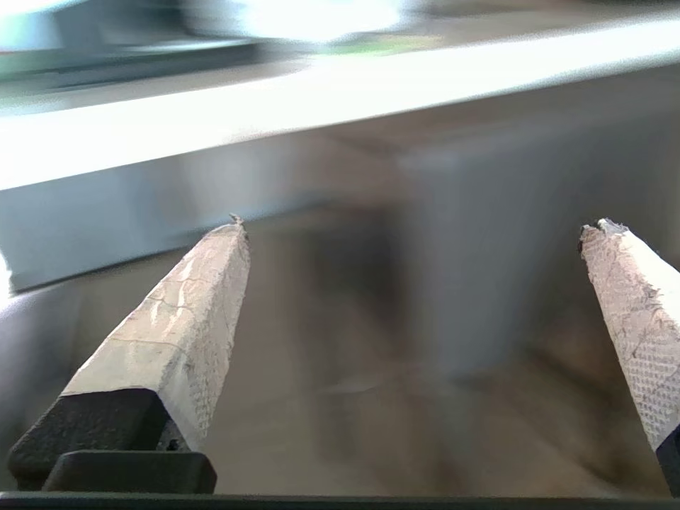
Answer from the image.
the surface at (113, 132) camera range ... 30 cm
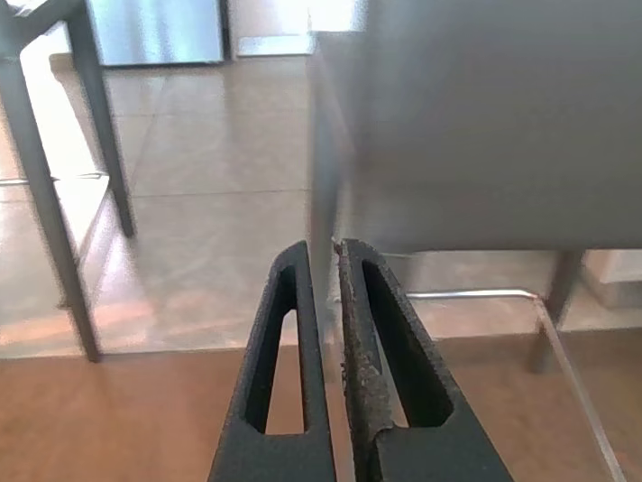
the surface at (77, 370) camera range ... 98 cm
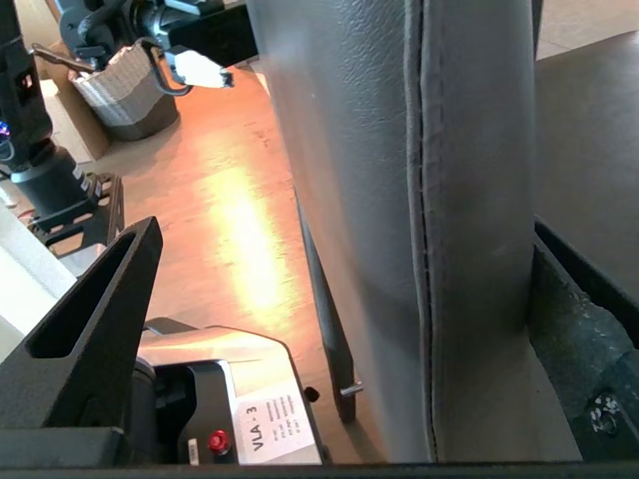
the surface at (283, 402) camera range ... 58 cm
